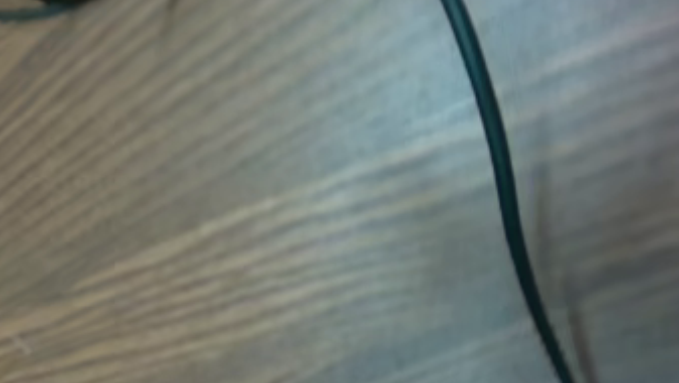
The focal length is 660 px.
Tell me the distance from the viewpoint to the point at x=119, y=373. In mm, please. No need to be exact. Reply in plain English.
The range from the camera to the point at x=119, y=373 is 297 mm.
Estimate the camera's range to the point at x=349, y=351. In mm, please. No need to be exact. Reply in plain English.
The z-distance from the camera to the point at x=349, y=351 is 266 mm.
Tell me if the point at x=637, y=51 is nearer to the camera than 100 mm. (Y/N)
N
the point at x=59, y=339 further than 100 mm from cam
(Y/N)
Y
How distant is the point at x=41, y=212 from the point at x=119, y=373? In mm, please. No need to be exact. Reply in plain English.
The point at x=41, y=212 lies at a distance from the point at x=119, y=373 of about 87 mm.
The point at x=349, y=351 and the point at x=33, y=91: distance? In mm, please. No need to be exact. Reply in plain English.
The point at x=33, y=91 lies at a distance from the point at x=349, y=351 of about 188 mm.
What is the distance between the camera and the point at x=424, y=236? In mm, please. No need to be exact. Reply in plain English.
The point at x=424, y=236 appears at a camera distance of 253 mm.
